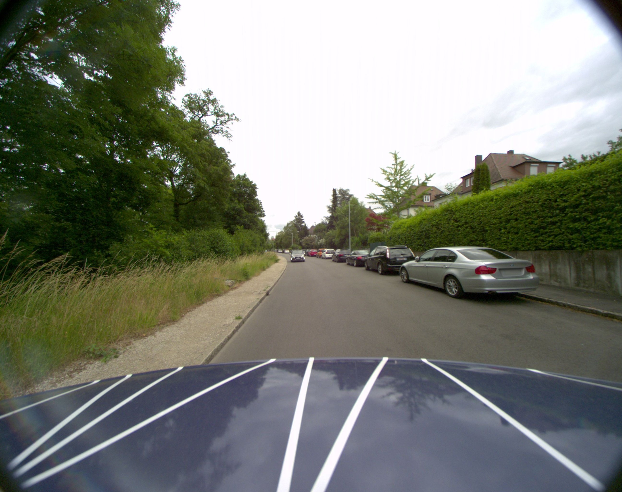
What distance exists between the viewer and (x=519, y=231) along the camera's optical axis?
7.43 metres

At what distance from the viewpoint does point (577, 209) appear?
6425 mm

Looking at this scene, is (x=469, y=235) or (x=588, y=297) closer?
(x=588, y=297)

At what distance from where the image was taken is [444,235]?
11.7 meters

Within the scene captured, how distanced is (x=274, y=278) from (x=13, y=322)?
30.2ft

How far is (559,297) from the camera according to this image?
19.5 feet

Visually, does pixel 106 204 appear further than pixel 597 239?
Yes

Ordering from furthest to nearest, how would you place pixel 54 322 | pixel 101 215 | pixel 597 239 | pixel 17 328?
pixel 101 215 → pixel 597 239 → pixel 54 322 → pixel 17 328

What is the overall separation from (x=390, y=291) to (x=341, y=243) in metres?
29.5

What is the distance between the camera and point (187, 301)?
5566mm

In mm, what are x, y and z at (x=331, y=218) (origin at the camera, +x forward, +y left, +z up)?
(56519, -4869, 7625)

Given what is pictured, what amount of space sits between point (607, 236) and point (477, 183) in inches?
459

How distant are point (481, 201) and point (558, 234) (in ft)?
12.0

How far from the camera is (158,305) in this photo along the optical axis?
4.71 meters

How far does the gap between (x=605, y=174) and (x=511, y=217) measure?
3.30 meters

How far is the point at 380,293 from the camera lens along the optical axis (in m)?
7.72

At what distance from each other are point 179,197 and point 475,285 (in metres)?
17.7

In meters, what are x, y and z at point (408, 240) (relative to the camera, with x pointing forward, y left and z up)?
(15.29, -6.76, 0.54)

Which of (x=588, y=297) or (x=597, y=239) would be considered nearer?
(x=588, y=297)

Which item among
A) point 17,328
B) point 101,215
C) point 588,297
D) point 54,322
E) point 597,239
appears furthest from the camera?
point 101,215

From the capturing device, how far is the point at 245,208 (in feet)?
86.6

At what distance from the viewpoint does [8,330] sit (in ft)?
10.1

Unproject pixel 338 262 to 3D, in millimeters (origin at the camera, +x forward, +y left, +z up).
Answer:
(23123, -2748, -1479)
